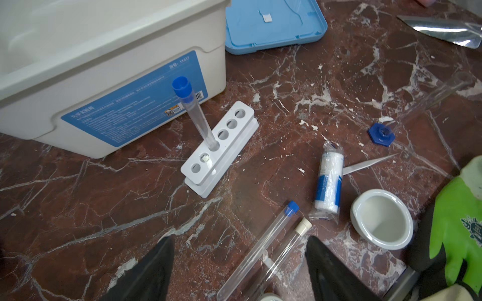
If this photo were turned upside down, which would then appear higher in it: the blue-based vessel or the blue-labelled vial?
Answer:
the blue-labelled vial
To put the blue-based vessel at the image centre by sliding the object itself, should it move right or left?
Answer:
left
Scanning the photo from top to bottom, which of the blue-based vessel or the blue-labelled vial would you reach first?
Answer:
the blue-based vessel
